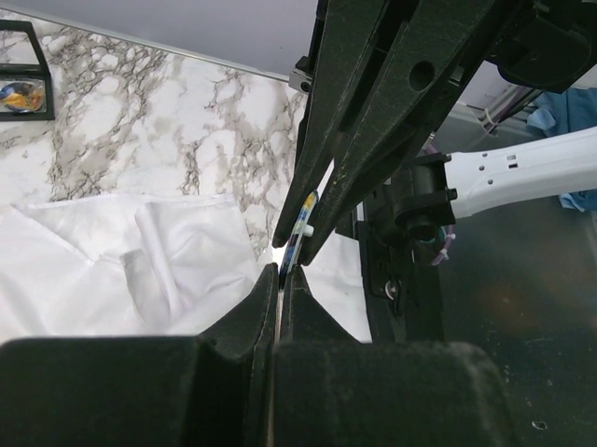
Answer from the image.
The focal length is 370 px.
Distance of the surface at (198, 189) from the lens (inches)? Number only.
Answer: 18.7
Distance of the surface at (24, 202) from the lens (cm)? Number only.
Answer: 40.6
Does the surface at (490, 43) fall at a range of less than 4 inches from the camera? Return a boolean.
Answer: False
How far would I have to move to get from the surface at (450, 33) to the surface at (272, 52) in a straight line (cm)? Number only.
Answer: 55.1
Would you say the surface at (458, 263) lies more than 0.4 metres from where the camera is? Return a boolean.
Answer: True
